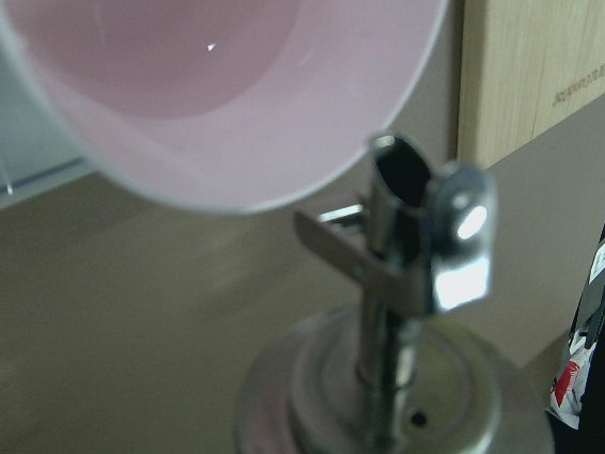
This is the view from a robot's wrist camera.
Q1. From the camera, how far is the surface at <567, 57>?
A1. 33.6 centimetres

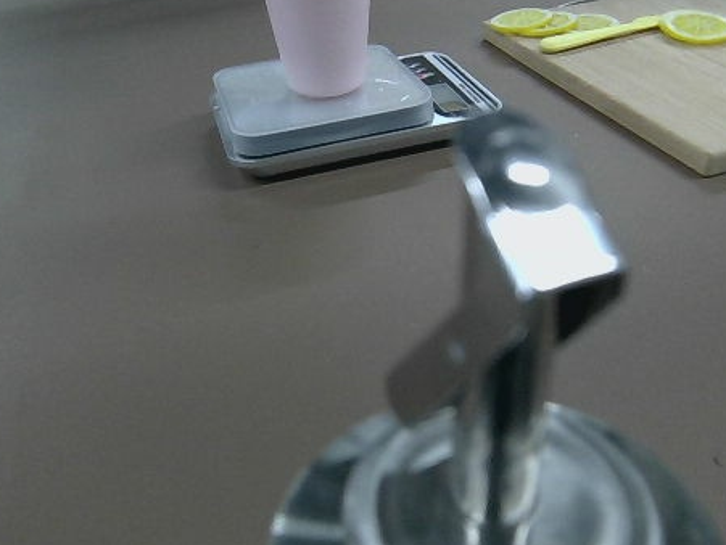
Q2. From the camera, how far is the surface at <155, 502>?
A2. 30.3 centimetres

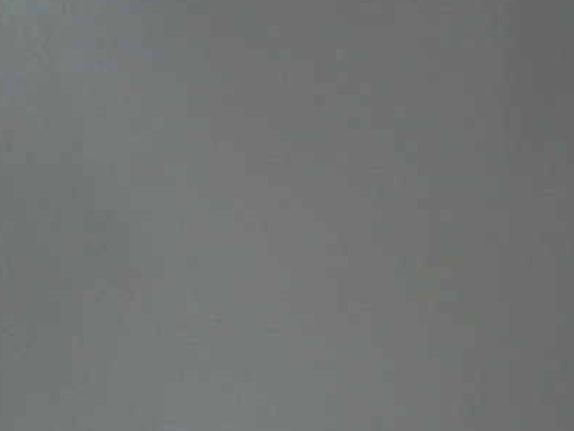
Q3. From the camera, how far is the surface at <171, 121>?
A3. 34.5 centimetres

